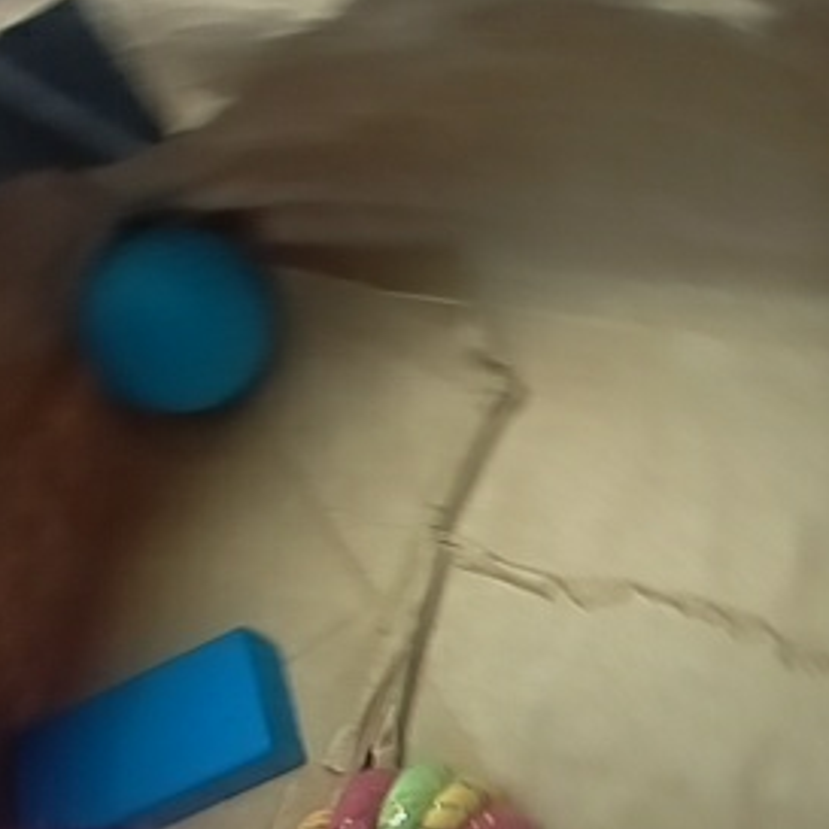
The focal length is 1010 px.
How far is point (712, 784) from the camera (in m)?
0.212
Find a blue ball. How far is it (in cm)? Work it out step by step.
Pixel: (177, 308)
Opposite edges: (80, 320), (274, 320)
Span in the image = 274 - 80 = 194 px
Actual span: about 4.1 cm
Distance from the camera = focal length * actual span / span in the image = 1010 * 4.1 / 194 = 21.3 cm
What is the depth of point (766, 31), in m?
0.173
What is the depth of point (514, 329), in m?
0.232
